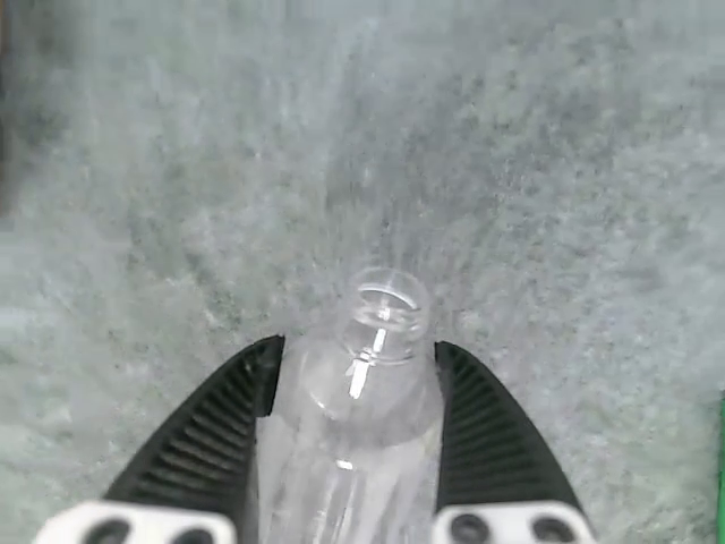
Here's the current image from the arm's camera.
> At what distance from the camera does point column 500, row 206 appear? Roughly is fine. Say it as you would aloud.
one hundred eighty-nine millimetres
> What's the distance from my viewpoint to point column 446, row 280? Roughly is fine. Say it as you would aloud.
one hundred ninety-four millimetres
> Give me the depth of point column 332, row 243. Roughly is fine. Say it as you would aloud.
one hundred eighty-seven millimetres
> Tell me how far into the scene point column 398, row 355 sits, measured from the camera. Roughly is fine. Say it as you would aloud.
one hundred eighty-three millimetres
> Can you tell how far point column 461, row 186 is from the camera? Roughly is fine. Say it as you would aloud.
one hundred eighty-six millimetres
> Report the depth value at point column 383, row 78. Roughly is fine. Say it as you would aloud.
one hundred seventy-five millimetres
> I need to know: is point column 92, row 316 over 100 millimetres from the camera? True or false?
true
